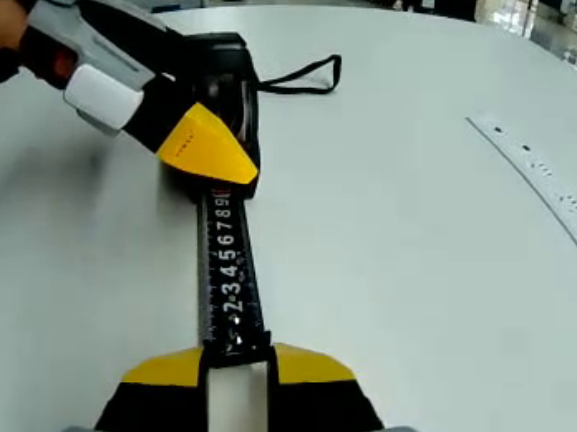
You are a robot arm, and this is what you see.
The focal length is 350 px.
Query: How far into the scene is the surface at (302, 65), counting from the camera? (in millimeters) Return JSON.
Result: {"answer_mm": 359}
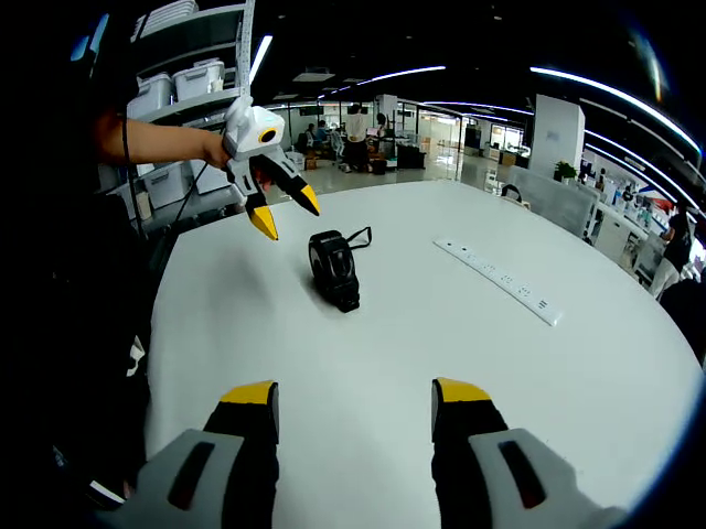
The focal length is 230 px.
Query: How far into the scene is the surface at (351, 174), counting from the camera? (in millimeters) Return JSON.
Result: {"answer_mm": 4202}
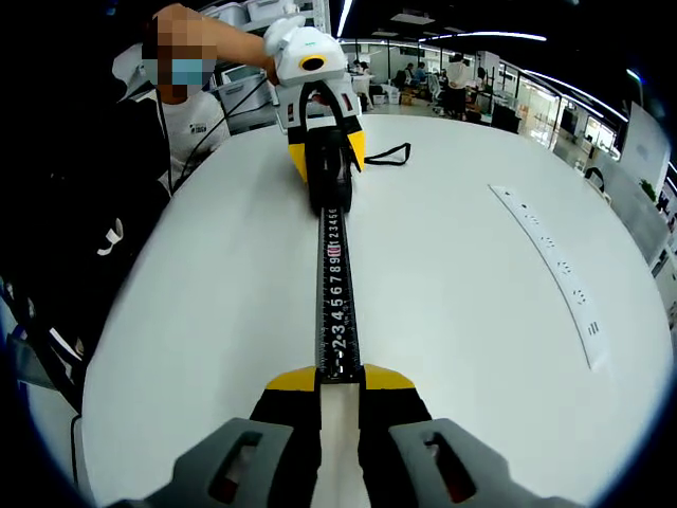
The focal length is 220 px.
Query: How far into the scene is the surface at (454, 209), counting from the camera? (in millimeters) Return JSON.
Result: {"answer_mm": 239}
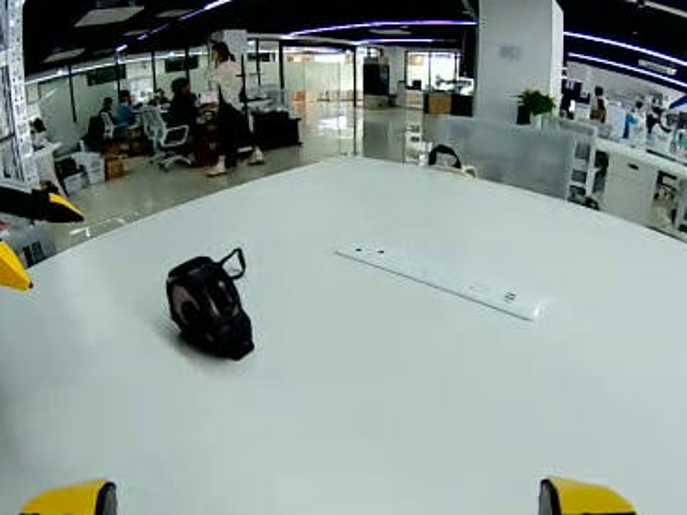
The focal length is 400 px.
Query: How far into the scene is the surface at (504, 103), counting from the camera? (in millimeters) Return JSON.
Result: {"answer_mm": 4889}
